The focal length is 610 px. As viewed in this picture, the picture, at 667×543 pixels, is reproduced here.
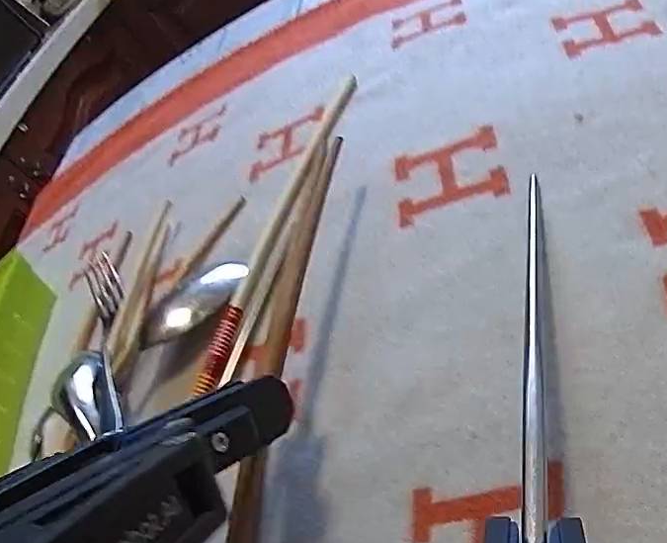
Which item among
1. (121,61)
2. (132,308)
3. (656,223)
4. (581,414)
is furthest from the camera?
(121,61)

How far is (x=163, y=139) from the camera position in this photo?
460mm

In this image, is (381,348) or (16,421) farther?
(16,421)

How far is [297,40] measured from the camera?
43.3 cm

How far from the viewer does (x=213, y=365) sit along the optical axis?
0.821 ft

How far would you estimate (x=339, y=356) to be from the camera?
217mm

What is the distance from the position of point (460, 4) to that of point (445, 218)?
0.597ft

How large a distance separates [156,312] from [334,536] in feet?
0.494

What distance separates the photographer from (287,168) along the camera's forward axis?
31.8 centimetres

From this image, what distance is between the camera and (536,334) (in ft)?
0.539

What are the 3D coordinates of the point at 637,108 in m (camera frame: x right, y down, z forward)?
(0.113, -0.069, 0.210)

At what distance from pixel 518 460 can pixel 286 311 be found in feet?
0.392

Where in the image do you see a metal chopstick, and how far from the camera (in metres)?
[534, 347], 0.160 metres

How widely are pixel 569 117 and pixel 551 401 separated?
125mm

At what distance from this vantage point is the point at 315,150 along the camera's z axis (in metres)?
0.308

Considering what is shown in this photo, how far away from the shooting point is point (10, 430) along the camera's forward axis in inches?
13.76

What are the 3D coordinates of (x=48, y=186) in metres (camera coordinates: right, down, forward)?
(-0.318, -0.104, 0.612)

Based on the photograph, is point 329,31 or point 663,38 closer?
point 663,38
